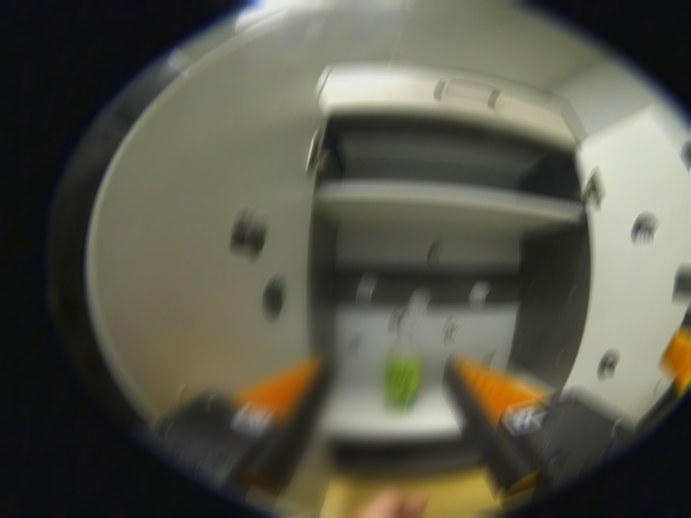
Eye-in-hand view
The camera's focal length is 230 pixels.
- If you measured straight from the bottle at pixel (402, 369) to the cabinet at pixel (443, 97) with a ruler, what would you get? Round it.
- 52 cm
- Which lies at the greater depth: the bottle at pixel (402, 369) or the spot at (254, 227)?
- The bottle at pixel (402, 369)
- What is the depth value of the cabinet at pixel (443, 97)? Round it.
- 26 cm
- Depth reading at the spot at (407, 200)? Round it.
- 31 cm
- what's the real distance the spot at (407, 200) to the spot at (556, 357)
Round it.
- 45 cm
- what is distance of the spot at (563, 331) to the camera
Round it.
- 26 cm
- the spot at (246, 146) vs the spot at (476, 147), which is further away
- The spot at (476, 147)
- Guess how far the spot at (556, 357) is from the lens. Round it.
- 27 cm
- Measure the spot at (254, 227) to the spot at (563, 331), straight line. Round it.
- 52 cm
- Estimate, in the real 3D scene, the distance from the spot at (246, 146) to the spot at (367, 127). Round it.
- 27 cm
